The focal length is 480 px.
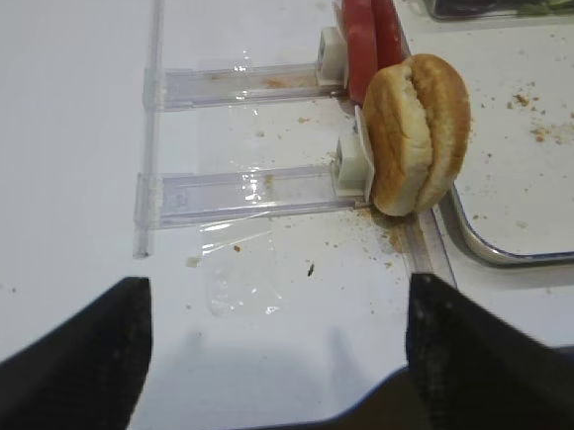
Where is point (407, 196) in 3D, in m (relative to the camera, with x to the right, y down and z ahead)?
(0.066, -0.010, 0.268)

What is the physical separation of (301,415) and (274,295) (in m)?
0.066

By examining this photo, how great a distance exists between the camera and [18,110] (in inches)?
14.20

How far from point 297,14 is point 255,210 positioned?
20.3cm

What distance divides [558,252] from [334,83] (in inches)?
7.45

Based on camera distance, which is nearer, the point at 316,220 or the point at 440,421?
the point at 440,421

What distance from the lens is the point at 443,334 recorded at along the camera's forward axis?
99 millimetres

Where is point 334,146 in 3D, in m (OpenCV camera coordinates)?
(0.034, -0.049, 0.346)

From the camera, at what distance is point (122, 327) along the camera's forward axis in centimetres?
10.1

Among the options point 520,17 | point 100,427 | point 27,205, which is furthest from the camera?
point 520,17

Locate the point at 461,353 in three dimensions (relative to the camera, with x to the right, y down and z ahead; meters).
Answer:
(0.032, 0.025, 0.092)

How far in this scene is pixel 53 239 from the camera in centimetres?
30.5

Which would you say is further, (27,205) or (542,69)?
(542,69)

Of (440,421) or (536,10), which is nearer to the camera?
(440,421)

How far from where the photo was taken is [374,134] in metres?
0.288

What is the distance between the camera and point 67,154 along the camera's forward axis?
339mm

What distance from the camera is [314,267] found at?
298 mm

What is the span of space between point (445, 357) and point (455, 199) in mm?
220

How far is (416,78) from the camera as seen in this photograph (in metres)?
0.267

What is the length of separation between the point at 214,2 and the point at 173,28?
0.155ft

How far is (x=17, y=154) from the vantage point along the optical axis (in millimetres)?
339

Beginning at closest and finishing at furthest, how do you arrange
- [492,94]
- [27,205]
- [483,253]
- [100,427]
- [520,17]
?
[100,427] < [483,253] < [27,205] < [492,94] < [520,17]

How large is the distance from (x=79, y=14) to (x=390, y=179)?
0.322 meters
